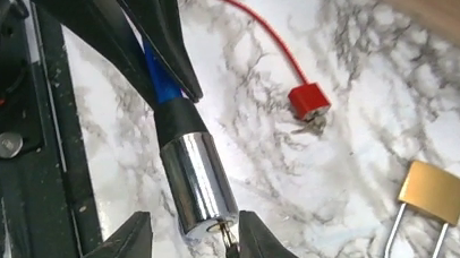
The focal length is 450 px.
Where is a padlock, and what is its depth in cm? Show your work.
Position in the image: (435, 194)
Edge pixels: (397, 216), (446, 234)
Span in pixels = sqrt((446 - 397)^2 + (234 - 216)^2) = 52 px
True span: about 4.6 cm
Depth = focal length * true span / span in pixels = 450 * 4.6 / 52 = 39.8 cm
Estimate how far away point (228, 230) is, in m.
0.186
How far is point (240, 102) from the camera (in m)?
0.472
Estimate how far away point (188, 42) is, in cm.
50.4
